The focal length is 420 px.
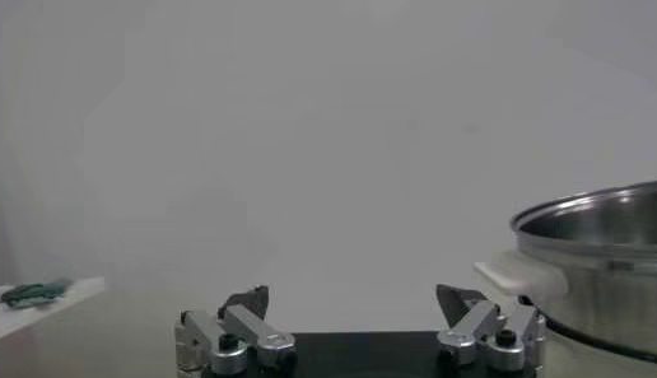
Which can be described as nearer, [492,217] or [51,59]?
[492,217]

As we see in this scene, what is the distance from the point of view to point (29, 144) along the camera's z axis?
0.723m

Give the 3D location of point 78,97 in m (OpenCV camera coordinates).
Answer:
(-0.423, -0.155, 0.709)

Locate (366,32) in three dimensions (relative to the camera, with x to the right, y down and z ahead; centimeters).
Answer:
(5.8, -24.3, 65.6)

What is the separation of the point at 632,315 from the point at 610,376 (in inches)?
1.97

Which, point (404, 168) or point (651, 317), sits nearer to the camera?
point (651, 317)

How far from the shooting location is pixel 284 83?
672 mm

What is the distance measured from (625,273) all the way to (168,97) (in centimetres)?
65.5

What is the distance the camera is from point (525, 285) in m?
0.310

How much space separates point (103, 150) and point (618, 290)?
0.729 m

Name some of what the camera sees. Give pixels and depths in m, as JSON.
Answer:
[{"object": "steamer", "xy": [634, 232], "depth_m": 0.445}]

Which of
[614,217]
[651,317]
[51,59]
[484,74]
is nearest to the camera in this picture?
[651,317]

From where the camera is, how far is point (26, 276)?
28.86 inches

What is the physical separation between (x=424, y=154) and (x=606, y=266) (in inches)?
15.90

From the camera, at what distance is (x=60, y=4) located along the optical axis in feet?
2.325

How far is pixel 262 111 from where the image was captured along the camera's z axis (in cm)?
67.7

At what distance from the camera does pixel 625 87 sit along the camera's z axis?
0.619 meters

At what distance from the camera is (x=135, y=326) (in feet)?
2.337
